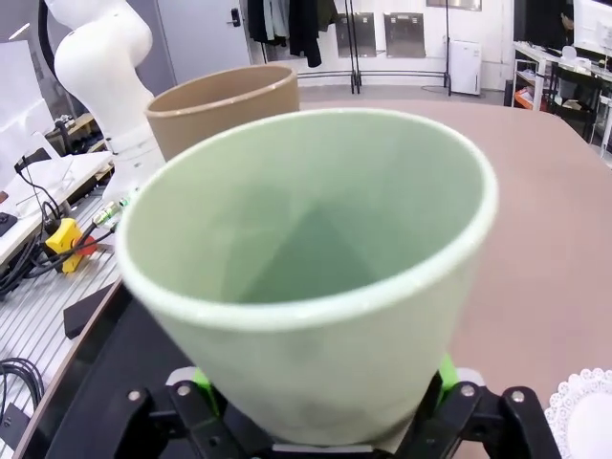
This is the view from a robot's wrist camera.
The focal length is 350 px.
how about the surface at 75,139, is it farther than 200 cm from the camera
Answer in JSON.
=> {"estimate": true}
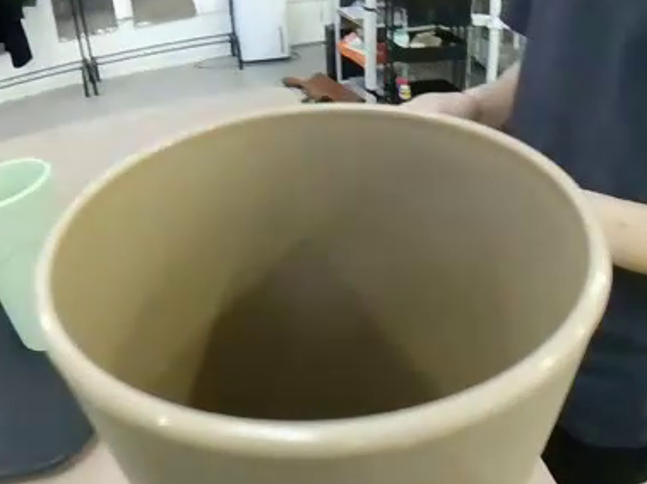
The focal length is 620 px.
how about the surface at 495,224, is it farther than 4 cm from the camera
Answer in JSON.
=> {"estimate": true}
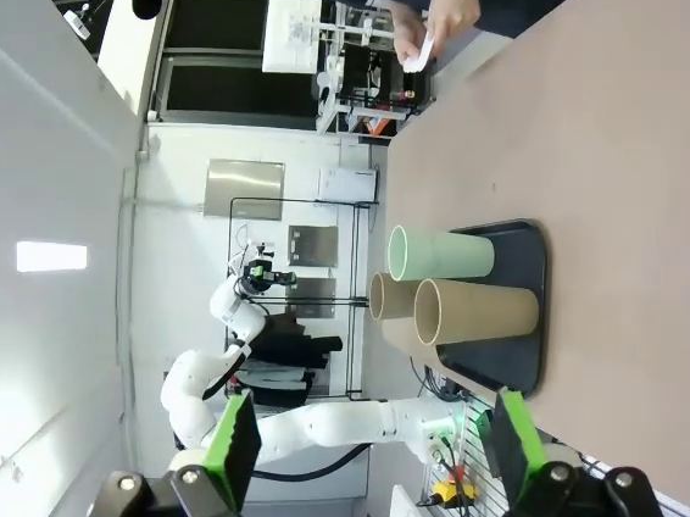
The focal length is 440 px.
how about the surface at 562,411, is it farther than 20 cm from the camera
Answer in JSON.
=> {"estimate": true}
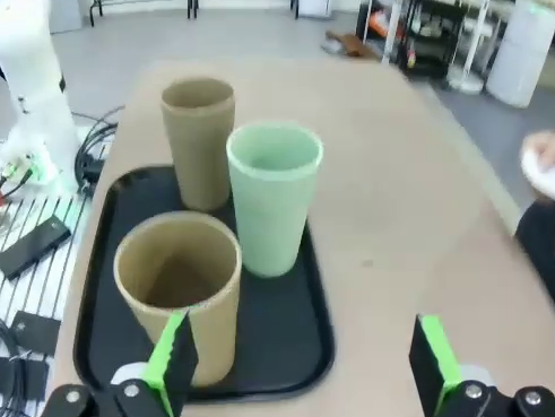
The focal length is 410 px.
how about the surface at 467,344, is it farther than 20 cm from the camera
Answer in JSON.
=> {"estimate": true}
